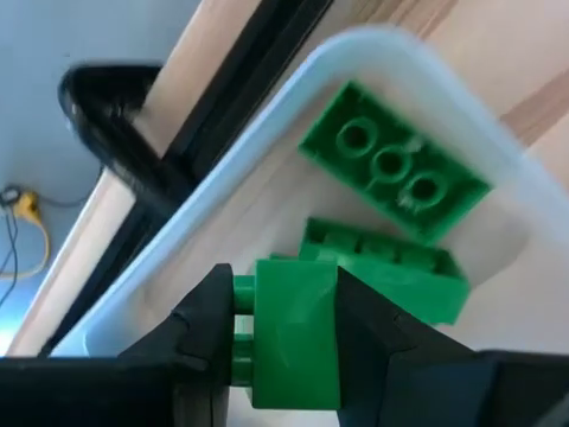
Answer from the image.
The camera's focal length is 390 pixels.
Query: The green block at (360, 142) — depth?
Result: 14.3cm
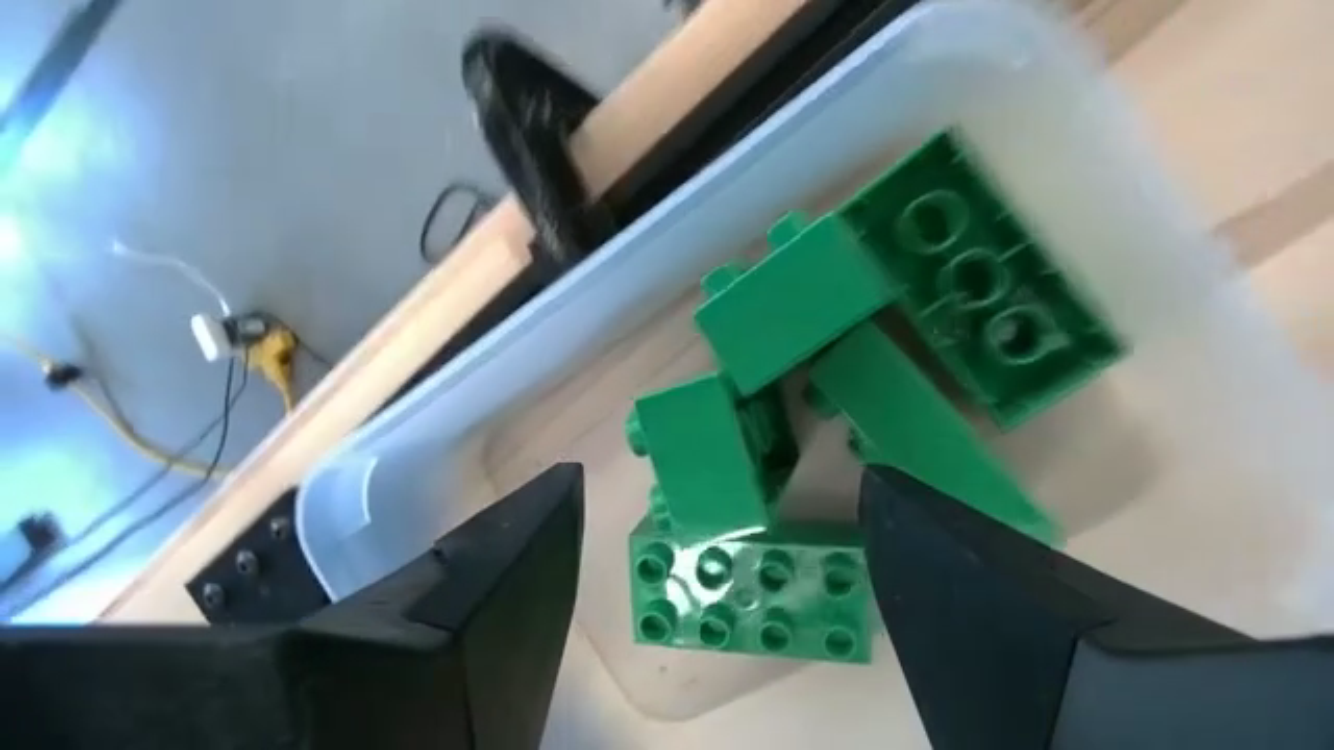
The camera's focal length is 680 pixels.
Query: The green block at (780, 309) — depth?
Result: 12.2cm
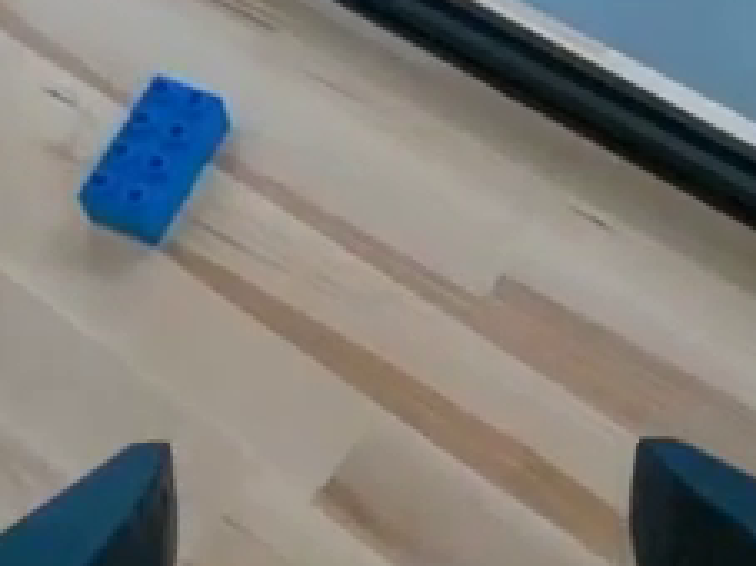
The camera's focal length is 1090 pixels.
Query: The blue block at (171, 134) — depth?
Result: 43.6cm
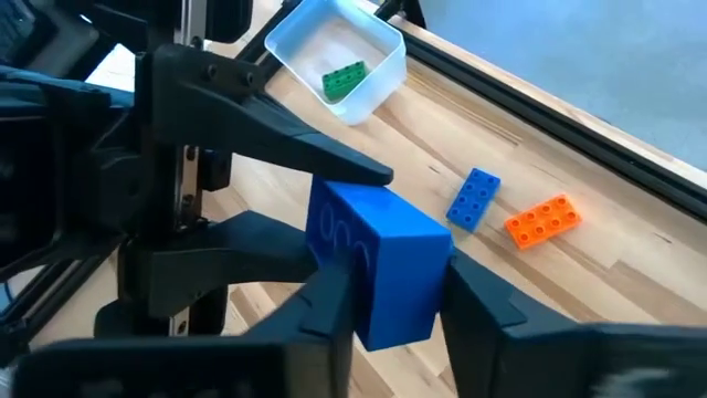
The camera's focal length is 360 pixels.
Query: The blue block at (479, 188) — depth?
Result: 38.9cm
